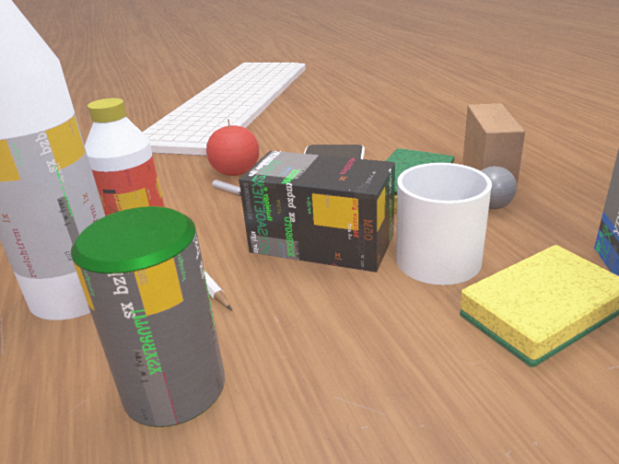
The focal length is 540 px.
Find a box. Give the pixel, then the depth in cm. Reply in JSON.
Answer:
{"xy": [493, 139], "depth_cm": 53.2}

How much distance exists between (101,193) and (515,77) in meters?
0.740

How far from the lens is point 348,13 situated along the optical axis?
1613 mm

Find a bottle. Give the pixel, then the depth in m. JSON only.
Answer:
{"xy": [121, 159], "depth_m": 0.479}

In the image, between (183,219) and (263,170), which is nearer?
(183,219)

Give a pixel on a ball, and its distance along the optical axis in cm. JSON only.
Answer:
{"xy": [500, 187], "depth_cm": 51.0}

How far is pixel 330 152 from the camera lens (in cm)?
67.0

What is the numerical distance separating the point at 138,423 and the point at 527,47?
42.96 inches

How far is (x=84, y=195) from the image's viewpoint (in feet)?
1.323

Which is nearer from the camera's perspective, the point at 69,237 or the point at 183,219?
the point at 183,219

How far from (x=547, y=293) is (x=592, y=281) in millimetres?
39

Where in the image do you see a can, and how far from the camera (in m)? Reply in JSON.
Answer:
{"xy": [152, 312], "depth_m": 0.284}

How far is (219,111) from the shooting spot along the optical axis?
807 mm

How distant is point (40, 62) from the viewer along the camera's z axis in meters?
0.354

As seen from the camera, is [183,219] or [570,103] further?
[570,103]

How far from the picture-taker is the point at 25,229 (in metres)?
0.387

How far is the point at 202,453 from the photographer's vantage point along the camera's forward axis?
314mm

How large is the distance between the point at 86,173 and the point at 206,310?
16.4 centimetres

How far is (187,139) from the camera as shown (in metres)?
0.717

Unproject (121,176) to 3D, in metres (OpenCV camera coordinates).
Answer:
(-0.168, -0.050, 0.486)

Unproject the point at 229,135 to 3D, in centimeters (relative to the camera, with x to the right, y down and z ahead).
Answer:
(-9.0, -10.9, 61.2)
